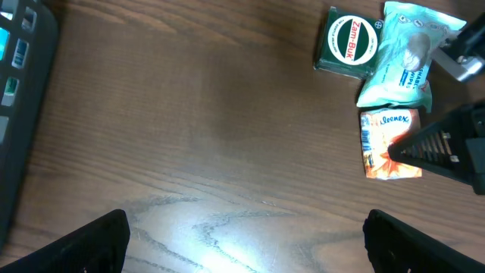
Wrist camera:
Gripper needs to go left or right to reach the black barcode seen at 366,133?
Right
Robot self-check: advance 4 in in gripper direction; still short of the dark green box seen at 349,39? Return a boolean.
True
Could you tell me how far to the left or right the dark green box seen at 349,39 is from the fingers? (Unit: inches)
4.5 in right
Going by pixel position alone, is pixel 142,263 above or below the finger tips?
Below
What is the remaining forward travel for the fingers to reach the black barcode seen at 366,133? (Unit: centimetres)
About 17.6 cm
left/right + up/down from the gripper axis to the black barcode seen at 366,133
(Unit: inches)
5.3 in right, 1.8 in down
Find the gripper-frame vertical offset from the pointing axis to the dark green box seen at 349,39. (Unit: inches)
2.0 in up
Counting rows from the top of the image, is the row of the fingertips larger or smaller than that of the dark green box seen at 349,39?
Larger
